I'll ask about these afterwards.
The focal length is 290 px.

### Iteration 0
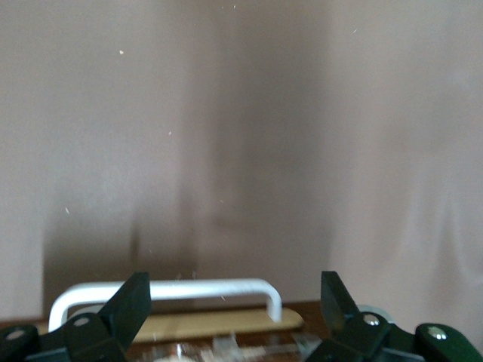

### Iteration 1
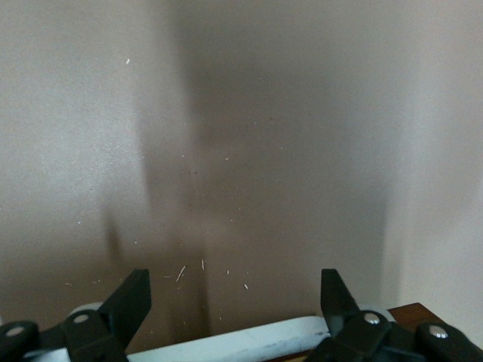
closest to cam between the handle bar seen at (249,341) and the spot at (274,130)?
The handle bar seen at (249,341)

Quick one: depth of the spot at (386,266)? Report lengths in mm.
321 mm

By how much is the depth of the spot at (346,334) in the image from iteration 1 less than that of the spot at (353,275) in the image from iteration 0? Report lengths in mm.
331 mm

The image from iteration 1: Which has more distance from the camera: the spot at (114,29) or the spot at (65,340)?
The spot at (114,29)

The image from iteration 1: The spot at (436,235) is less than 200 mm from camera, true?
No

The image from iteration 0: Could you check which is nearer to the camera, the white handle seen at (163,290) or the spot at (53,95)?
The white handle seen at (163,290)

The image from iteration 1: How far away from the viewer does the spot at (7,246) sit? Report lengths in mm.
227 mm

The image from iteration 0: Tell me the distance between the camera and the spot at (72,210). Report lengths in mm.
330 mm

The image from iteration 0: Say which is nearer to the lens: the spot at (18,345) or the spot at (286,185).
The spot at (18,345)

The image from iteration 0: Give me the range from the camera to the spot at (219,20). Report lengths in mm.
354 mm

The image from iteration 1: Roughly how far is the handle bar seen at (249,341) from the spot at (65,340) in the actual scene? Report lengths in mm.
71 mm

